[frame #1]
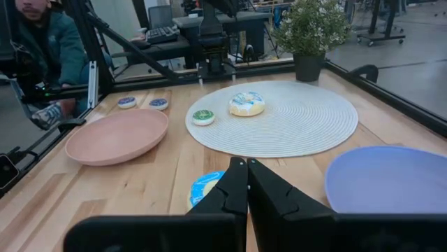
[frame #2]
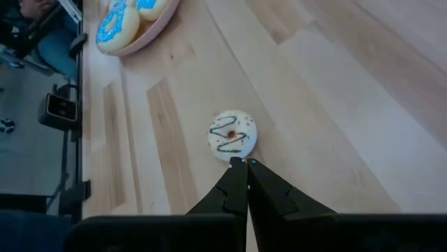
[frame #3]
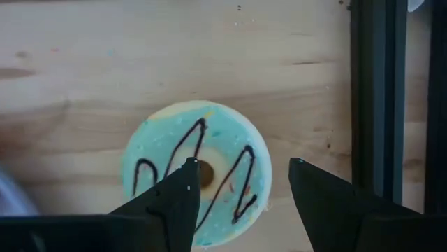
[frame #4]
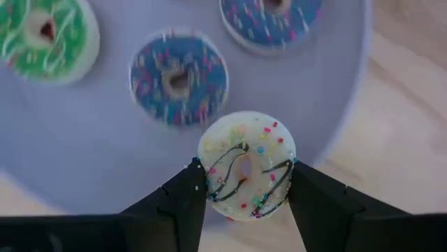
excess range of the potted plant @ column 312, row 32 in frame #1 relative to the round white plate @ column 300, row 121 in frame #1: 0.103 metres
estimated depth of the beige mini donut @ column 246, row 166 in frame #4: 0.094 metres
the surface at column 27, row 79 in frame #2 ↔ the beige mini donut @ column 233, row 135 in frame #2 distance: 3.484 metres
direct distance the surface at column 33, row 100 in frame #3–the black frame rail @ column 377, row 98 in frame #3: 0.207 metres
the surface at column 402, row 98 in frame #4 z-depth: 0.136 metres
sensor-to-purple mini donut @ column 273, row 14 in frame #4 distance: 0.110 metres
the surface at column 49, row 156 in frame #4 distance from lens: 0.122 metres
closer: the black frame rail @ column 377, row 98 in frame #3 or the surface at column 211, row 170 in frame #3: the surface at column 211, row 170 in frame #3
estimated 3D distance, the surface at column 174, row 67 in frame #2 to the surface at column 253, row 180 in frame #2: 0.261 metres
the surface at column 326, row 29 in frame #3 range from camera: 0.140 metres
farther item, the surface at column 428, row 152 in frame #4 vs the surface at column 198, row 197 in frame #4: the surface at column 428, row 152 in frame #4
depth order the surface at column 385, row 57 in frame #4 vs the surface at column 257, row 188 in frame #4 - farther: the surface at column 385, row 57 in frame #4
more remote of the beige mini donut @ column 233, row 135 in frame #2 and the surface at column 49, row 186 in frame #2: the surface at column 49, row 186 in frame #2
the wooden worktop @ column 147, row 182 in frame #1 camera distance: 0.349 metres
